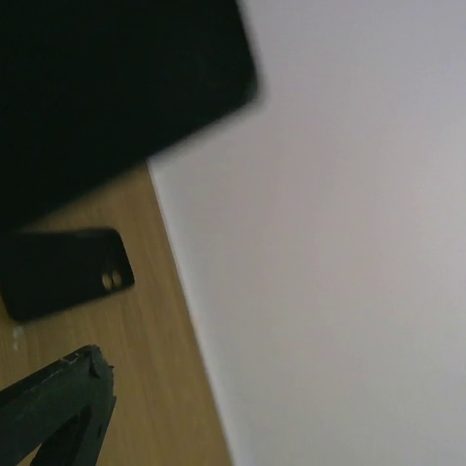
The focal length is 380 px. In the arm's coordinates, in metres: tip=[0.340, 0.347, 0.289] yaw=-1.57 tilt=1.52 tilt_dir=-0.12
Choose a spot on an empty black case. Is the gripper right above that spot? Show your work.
Empty black case: pixel (60, 270)
Going straight down, the gripper lands: left of the picture
Offset right in the picture ~ 0.044 m
Offset up in the picture ~ 0.222 m
Picture right, in the arm's axes = (cos(yaw), sin(yaw)) = (cos(-1.57), sin(-1.57)) = (0.001, -1.000)
Picture up, in the arm's axes = (-sin(yaw), cos(yaw)) = (1.000, 0.001)
Move = offset right * picture right + offset up * picture up = 0.044 * (0.001, -1.000) + 0.222 * (1.000, 0.001) = (0.222, -0.044) m
Target = tip + move = (0.340, 0.347) + (0.222, -0.044) = (0.562, 0.303) m
Length of the move = sqrt(0.222**2 + (-0.044)**2) = 0.226 m
Lined up (within 0.02 m)? 0.226 >= 0.02, so no
